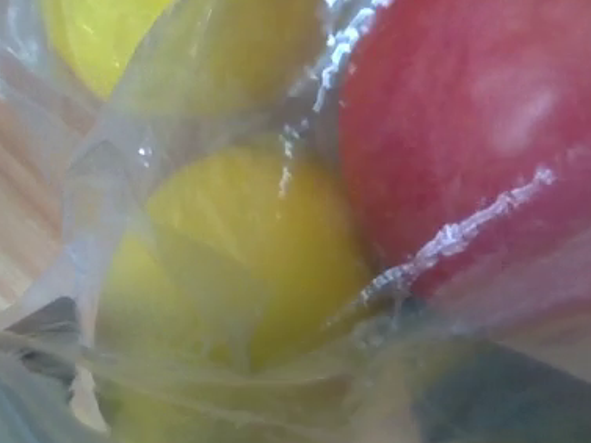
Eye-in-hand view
depth of the point at (486, 191) (cm)	15
the point at (452, 268) distance from lens (cm)	16
camera-to-point at (279, 33) distance (cm)	18
distant one of the point at (127, 185), the point at (483, 169)	point at (127, 185)
the point at (63, 229) observed depth (cm)	20
estimated depth of the point at (304, 198) (cm)	16
Distance (the point at (63, 229), the point at (452, 268)) (cm)	13
